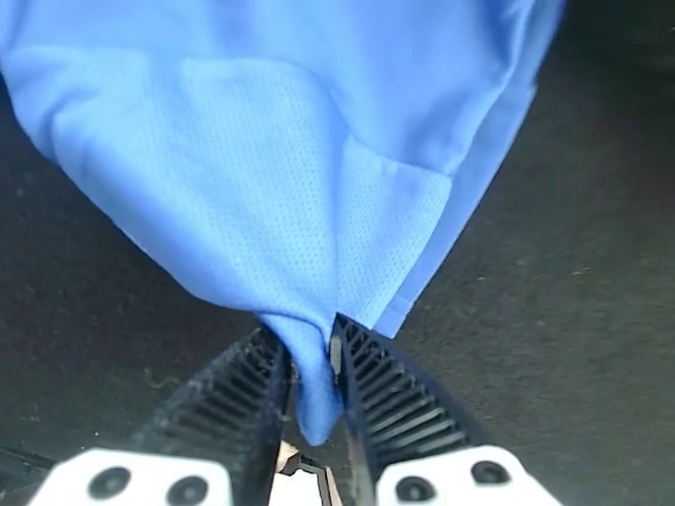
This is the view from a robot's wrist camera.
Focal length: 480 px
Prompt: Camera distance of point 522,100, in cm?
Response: 17.1 cm

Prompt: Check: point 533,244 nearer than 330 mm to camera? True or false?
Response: true

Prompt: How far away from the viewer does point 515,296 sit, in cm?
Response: 20.9 cm

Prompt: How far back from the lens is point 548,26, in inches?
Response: 6.8 in

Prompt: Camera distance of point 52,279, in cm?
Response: 20.8 cm

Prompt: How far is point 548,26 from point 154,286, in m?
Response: 0.185 m

